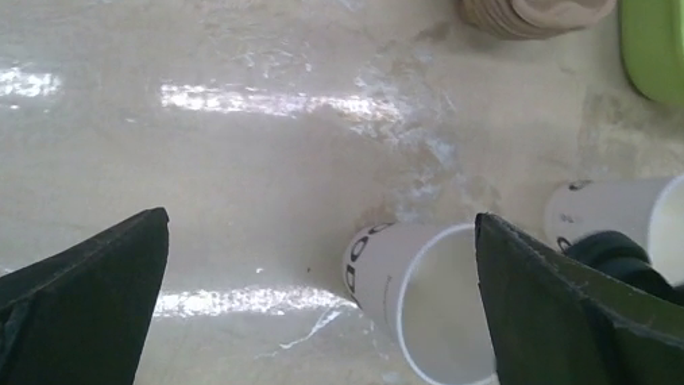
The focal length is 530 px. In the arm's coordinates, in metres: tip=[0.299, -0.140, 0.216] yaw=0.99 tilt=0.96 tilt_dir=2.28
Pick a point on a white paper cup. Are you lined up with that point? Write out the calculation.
White paper cup: pixel (683, 219)
Where the gripper would land if lowered vertically: (215, 193)
Error right in the image ≈ 0.309 m
Error up in the image ≈ -0.019 m
Image right, in the arm's axes = (cos(yaw), sin(yaw)) = (cos(0.99), sin(0.99)) = (0.549, 0.836)
Image up, in the arm's axes = (-sin(yaw), cos(yaw)) = (-0.836, 0.549)
Move = error right × image right + error up × image up = 0.309 × (0.549, 0.836) + (-0.019) × (-0.836, 0.549) = (0.186, 0.248) m
Goal = tip + move = (0.299, -0.140) + (0.186, 0.248) = (0.485, 0.108) m
Distance to move = √(0.186² + 0.248²) = 0.310 m
Lined up (within 0.02 m)? 0.310 ≥ 0.02, so no
